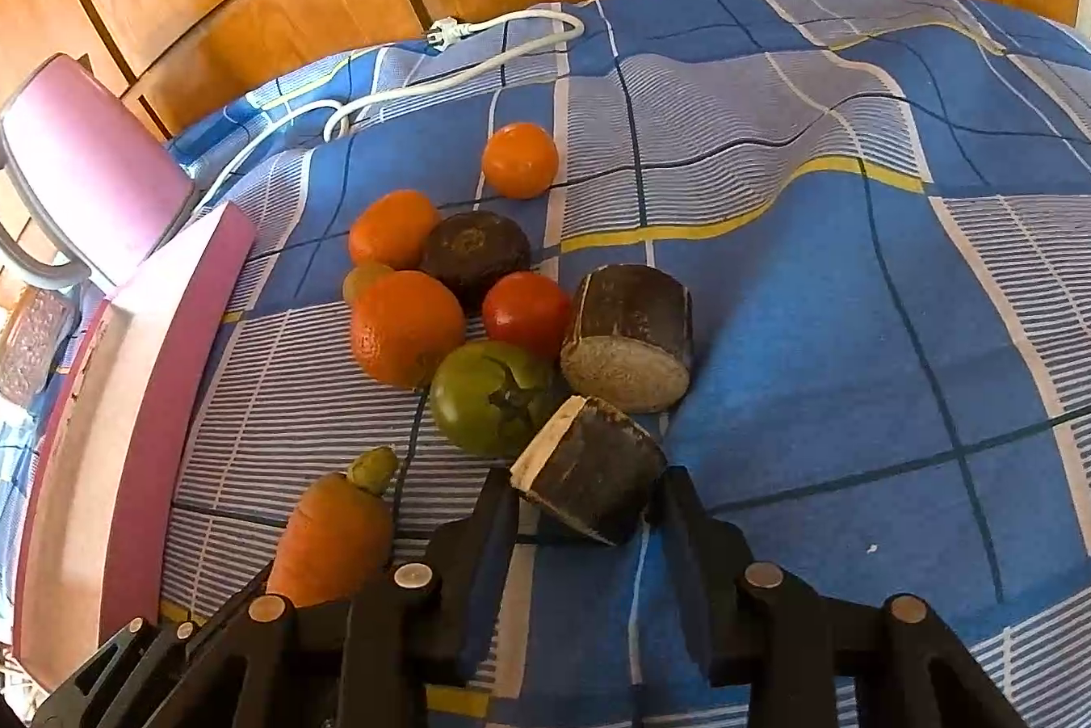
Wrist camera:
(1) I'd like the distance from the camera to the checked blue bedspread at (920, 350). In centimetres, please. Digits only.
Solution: 12.7
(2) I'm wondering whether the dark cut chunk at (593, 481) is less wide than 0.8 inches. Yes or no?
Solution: No
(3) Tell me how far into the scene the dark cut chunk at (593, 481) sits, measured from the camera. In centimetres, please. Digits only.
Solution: 10.6
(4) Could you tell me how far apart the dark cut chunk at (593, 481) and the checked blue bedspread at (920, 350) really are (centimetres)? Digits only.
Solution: 10.6
